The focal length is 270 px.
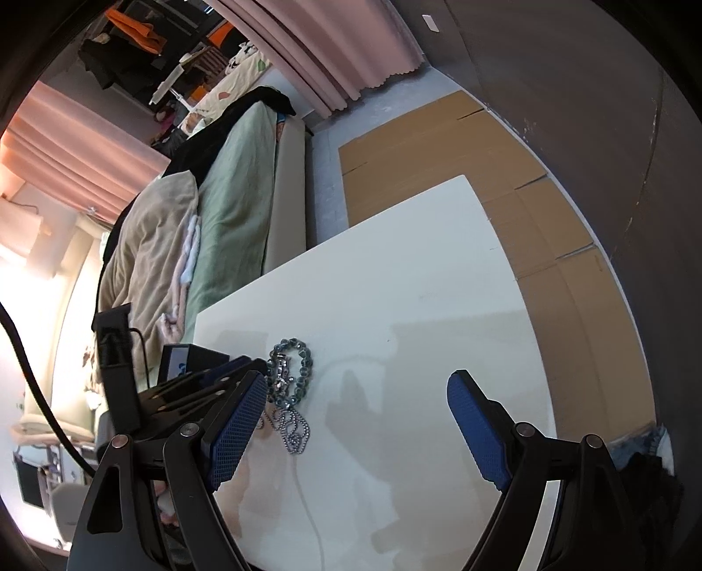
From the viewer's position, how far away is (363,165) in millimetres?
1012

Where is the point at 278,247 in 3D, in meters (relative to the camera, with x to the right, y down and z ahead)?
(-0.208, -0.150, 0.711)

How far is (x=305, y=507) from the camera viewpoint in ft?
0.613

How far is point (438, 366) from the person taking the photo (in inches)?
6.92

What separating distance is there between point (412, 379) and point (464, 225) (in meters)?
0.125

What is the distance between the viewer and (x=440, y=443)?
15.5 centimetres

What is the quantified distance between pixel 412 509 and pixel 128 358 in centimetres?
21.4

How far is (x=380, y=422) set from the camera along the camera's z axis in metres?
0.185

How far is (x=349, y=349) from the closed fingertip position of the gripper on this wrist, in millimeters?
93

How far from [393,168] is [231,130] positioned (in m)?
0.704

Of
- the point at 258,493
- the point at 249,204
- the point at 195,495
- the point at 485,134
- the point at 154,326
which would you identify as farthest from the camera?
the point at 485,134

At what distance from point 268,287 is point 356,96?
1407 millimetres

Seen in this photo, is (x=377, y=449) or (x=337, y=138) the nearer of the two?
(x=377, y=449)

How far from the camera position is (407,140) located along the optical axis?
3.052ft

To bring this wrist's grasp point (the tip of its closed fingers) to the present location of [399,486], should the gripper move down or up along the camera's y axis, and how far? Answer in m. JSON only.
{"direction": "down", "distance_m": 0.094}

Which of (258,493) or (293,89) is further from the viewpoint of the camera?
(293,89)

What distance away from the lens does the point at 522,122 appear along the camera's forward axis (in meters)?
0.569

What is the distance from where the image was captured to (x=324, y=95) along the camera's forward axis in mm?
1137

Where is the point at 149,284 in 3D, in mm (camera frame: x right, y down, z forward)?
(-470, -40, 490)

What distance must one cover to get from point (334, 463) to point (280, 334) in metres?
0.142

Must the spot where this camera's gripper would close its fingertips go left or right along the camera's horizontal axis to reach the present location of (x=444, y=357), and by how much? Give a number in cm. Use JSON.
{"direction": "right", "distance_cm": 6.0}

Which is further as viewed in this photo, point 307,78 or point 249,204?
point 307,78

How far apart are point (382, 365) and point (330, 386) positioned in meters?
0.052

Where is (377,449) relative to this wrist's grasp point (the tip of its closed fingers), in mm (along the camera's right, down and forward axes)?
(15, 72, 48)

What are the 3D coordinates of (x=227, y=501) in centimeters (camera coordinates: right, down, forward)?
(-15.6, 24.3, 23.5)

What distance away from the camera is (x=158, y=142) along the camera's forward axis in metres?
1.430

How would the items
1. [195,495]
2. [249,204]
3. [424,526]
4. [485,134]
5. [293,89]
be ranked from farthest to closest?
[293,89] > [485,134] > [249,204] > [424,526] > [195,495]
